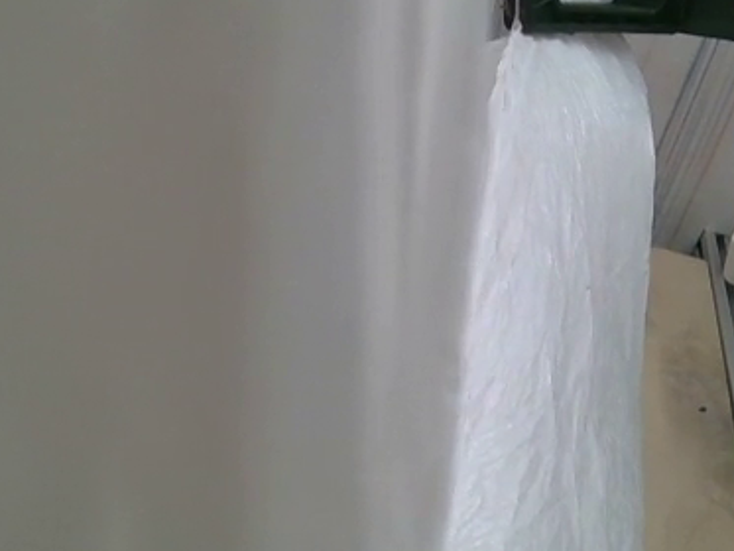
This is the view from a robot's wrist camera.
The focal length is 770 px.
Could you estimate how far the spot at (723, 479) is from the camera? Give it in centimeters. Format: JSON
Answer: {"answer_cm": 48.5}
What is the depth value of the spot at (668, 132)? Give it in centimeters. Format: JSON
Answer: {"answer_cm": 72.5}
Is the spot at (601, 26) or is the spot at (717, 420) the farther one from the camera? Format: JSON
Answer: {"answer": "spot at (717, 420)"}
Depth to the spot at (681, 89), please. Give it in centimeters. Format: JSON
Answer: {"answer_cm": 70.3}
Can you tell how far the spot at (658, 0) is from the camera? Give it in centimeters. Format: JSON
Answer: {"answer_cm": 27.0}
